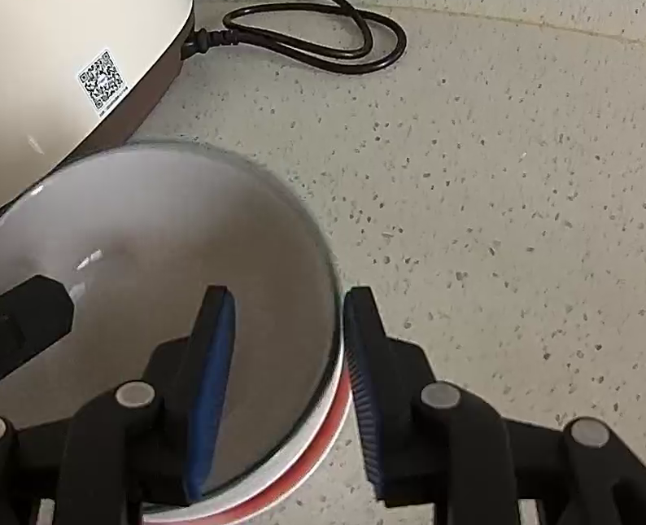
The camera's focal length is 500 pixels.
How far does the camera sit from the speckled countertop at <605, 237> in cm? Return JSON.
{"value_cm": 22}
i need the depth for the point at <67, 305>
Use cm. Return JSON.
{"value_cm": 12}
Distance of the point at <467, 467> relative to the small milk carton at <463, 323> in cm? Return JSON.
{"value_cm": null}
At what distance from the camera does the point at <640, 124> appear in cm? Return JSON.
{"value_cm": 25}
